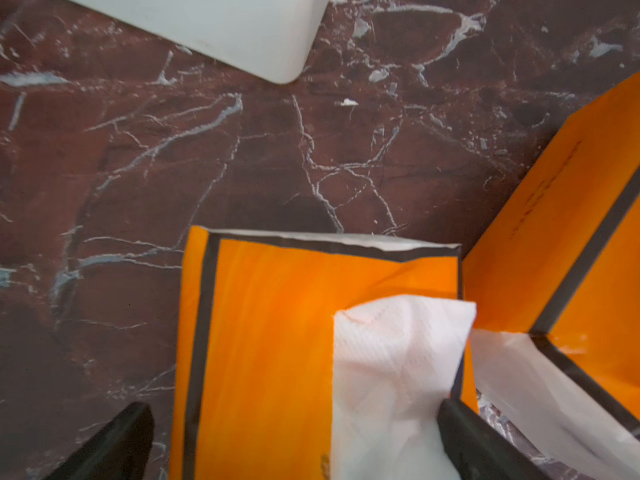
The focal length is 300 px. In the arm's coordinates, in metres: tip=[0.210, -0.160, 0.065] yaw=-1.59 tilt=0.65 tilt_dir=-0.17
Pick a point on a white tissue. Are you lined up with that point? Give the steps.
White tissue: pixel (399, 338)
Spot straight below the gripper: (294, 412)
Offset right in the picture ≈ 0.028 m
Offset up in the picture ≈ 0.024 m
Picture right, in the arm's axes = (cos(yaw), sin(yaw)) = (cos(-1.59), sin(-1.59)) = (-0.019, -1.000)
Picture up, in the arm's axes = (-sin(yaw), cos(yaw)) = (1.000, -0.019)
Move = offset right × picture right + offset up × picture up = 0.028 × (-0.019, -1.000) + 0.024 × (1.000, -0.019) = (0.023, -0.028) m
Goal = tip + move = (0.210, -0.160) + (0.023, -0.028) = (0.233, -0.188) m
Distance to move = √(0.023² + (-0.028)²) = 0.036 m
Lined up (within 0.02 m)? 0.036 ≥ 0.02, so no
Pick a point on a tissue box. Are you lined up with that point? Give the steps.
Tissue box: pixel (598, 251)
Spot straight below the gripper: (294, 412)
Offset right in the picture ≈ 0.096 m
Offset up in the picture ≈ 0.048 m
Picture right, in the arm's axes = (cos(yaw), sin(yaw)) = (cos(-1.59), sin(-1.59)) = (-0.019, -1.000)
Picture up, in the arm's axes = (-sin(yaw), cos(yaw)) = (1.000, -0.019)
Move = offset right × picture right + offset up × picture up = 0.096 × (-0.019, -1.000) + 0.048 × (1.000, -0.019) = (0.046, -0.097) m
Goal = tip + move = (0.210, -0.160) + (0.046, -0.097) = (0.256, -0.257) m
Distance to move = √(0.046² + (-0.097)²) = 0.107 m
Lined up (within 0.02 m)? 0.107 ≥ 0.02, so no
